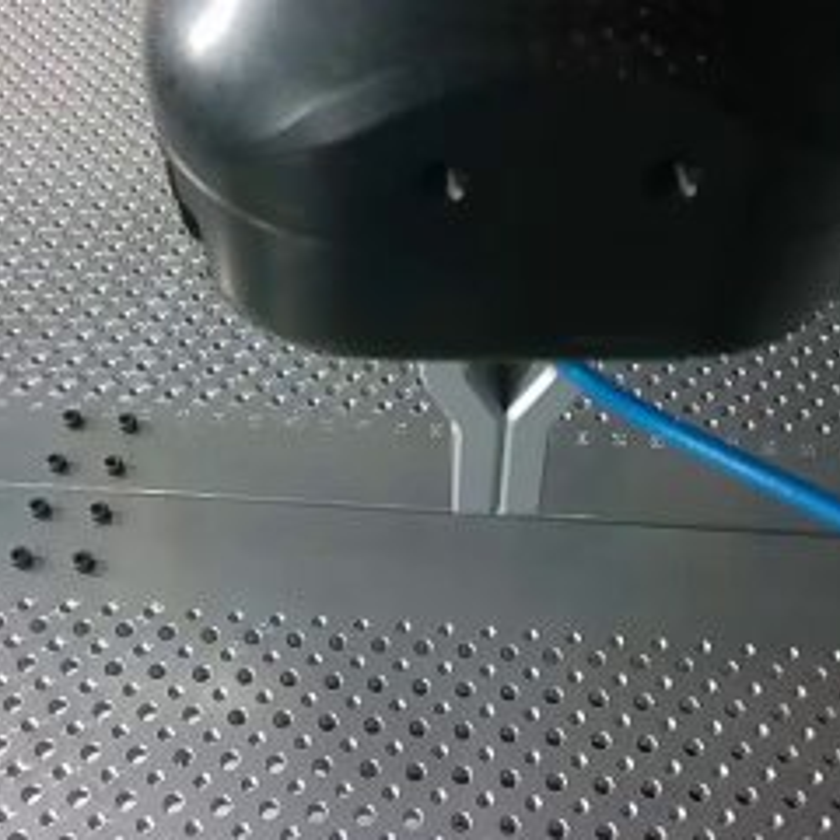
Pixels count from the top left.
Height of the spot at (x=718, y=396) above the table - 0.000 m.
